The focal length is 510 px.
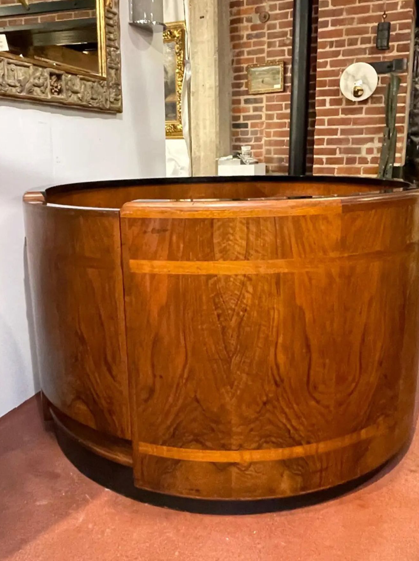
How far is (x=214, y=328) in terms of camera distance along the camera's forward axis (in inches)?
48.3

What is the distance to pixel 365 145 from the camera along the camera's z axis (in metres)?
4.20

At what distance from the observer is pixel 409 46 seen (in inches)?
155

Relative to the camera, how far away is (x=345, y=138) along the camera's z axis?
426cm

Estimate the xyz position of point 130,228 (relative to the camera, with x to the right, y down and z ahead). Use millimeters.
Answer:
(-189, -126, 1216)

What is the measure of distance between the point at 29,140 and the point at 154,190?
0.62 metres

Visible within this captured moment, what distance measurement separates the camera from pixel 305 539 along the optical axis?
4.13 ft

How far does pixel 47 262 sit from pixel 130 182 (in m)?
0.93

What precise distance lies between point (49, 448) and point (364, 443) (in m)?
1.00

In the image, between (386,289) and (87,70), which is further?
(87,70)

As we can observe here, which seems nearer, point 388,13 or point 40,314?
point 40,314

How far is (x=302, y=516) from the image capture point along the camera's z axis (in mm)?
1344

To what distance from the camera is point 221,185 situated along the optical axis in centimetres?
248

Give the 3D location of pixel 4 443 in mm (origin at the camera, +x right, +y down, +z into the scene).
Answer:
(-693, 549, 1709)

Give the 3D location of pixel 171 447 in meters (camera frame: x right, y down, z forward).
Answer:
(-0.10, 0.43, 1.32)

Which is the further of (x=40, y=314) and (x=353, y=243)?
(x=40, y=314)

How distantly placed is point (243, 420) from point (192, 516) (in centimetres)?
31

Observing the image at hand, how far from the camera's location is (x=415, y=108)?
169 inches

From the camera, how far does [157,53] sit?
2.78 m

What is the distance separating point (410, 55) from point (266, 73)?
1.26 meters

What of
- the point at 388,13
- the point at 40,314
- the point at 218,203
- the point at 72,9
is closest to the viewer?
the point at 218,203

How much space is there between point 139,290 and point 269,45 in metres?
4.13

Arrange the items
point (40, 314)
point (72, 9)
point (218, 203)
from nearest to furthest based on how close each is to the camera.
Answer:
point (218, 203)
point (40, 314)
point (72, 9)
